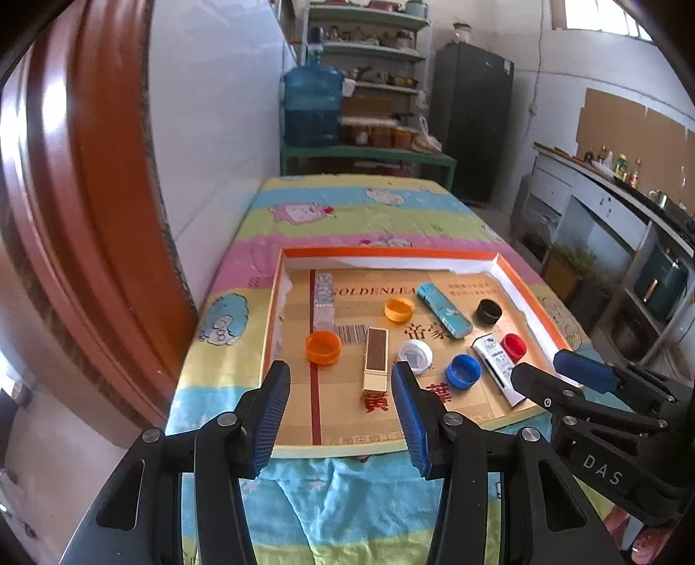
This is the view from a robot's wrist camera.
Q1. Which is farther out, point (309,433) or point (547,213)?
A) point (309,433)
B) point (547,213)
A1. B

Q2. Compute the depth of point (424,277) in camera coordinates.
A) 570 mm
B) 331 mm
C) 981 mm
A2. B

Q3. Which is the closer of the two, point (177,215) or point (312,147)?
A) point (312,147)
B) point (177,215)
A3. B

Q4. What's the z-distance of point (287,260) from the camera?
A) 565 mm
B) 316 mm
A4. B

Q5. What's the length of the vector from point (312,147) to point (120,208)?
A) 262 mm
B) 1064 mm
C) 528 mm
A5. B

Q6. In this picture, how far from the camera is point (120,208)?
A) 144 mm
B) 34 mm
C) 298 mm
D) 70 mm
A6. A

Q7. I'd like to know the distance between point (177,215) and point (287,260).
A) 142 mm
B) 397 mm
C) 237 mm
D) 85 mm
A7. A

